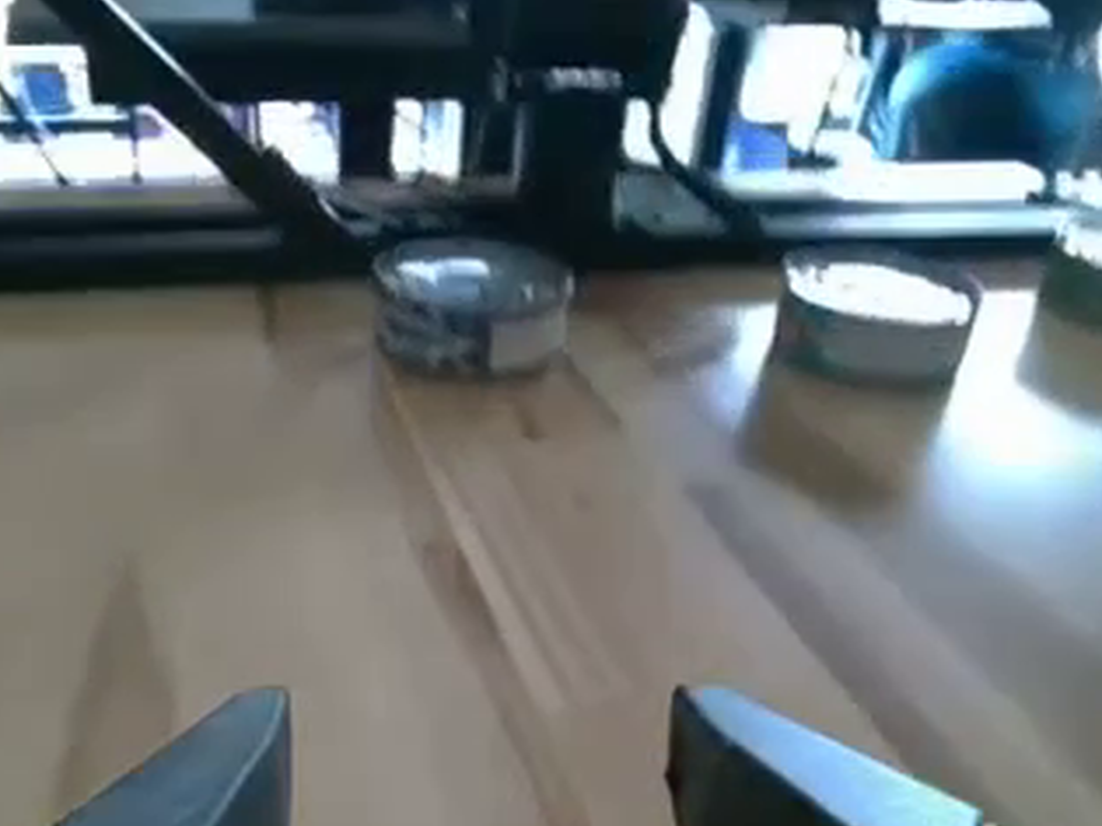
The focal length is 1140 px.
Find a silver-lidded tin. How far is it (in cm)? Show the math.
Pixel: (474, 295)
Opposite edges: (379, 308), (568, 308)
Apparent span = 568 - 379 = 189 px
Actual span ~ 8.0 cm
Depth = focal length * actual span / apparent span = 1140 * 8.0 / 189 = 48.3 cm
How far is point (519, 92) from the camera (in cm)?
56.0
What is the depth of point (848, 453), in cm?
43.8
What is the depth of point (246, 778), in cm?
8.2
